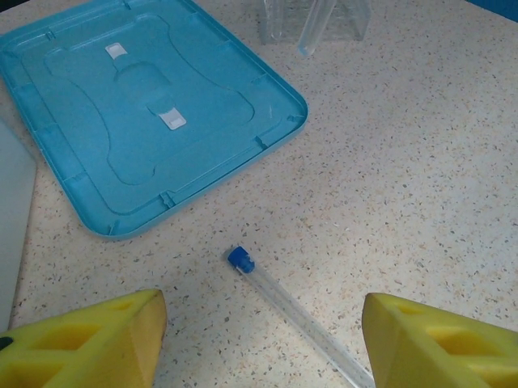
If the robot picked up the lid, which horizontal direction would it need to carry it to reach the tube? Right.
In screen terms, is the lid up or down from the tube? Up.
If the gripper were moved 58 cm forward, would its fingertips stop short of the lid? No.
